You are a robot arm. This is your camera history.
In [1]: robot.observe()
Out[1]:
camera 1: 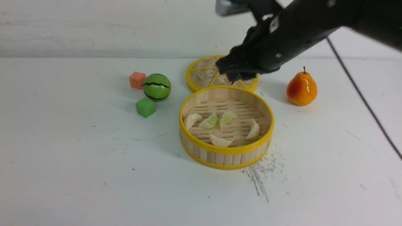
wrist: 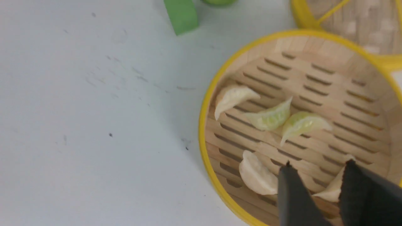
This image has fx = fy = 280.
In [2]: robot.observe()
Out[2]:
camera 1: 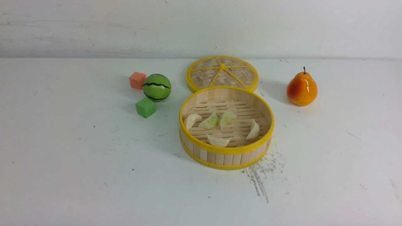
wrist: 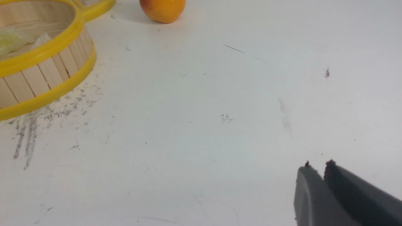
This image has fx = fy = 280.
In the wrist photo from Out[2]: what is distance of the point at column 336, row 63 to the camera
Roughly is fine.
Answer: The depth is 38cm.
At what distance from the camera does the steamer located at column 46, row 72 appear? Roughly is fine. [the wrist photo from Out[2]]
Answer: About 34cm from the camera.
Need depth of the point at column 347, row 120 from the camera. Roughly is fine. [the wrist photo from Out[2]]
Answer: 30cm, roughly.
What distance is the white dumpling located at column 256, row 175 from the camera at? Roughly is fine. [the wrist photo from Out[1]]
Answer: 31cm or so.
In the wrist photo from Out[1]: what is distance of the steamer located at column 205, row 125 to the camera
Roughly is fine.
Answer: I'd estimate 34cm.
